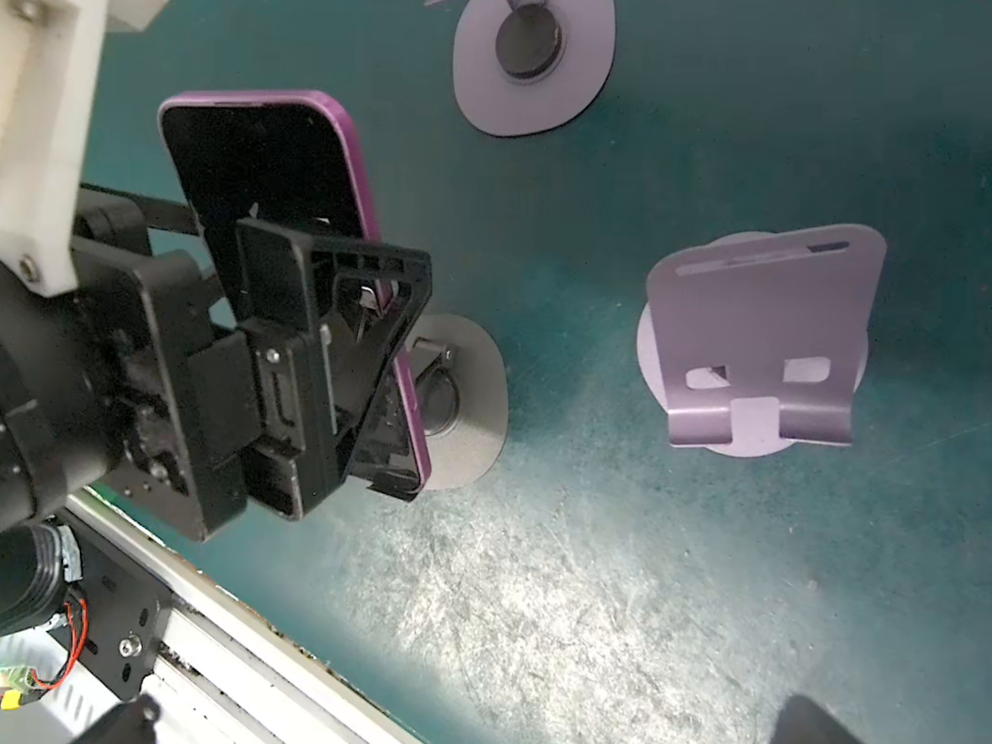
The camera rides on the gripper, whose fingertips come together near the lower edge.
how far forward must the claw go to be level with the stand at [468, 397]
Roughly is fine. 21 centimetres more.
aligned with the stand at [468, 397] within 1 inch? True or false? false
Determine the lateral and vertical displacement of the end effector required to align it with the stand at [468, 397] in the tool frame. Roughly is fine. It's 1 centimetre right and 6 centimetres down in the gripper's frame.
